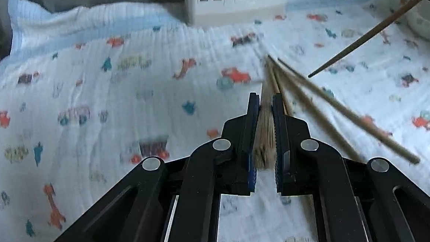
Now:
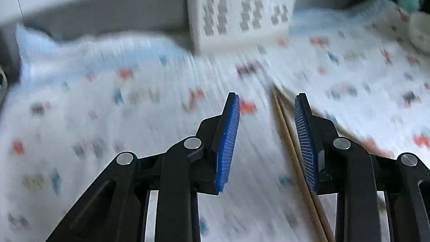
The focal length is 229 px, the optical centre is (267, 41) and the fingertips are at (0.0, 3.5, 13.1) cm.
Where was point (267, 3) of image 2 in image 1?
out of view
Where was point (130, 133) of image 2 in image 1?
[117, 101]
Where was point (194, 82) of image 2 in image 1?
[186, 50]
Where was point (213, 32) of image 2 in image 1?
out of view
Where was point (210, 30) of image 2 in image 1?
out of view
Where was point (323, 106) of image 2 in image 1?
[320, 81]
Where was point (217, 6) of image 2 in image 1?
out of view
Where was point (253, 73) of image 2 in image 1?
[247, 44]
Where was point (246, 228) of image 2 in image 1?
[237, 208]
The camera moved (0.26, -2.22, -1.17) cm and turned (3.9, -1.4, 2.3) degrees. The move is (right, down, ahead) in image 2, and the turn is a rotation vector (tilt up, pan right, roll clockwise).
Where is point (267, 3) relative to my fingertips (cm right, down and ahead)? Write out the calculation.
Same point in image 1: out of view, so can't triangulate
Depth by eye ≈ 38.1 cm
Right of the camera = (x - centre x) · depth / focal length = (267 - 267) · 38.1 / 229 = 0.0 cm
Down from the camera = (y - centre y) · depth / focal length = (3 - 41) · 38.1 / 229 = -6.3 cm
From the fingertips = (right, down, depth) - fingertips = (0.0, -6.3, 38.1) - (0.0, 3.5, 13.1) = (0.0, -9.8, 25.0) cm
If I closed now, would that point be between the fingertips? no
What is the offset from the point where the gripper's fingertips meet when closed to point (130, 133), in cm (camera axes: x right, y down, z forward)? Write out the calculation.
Same point in image 1: (117, 101)
Lens distortion: too large to triangulate
Depth by eye ≈ 23.5 cm
Right of the camera ≈ -17.3 cm
Down from the camera ≈ 11.6 cm
From the fingertips = (right, down, depth) - fingertips = (-17.3, 11.6, 23.5) - (0.0, 3.5, 13.1) = (-17.3, 8.1, 10.4) cm
If I closed now, would that point be between the fingertips? no
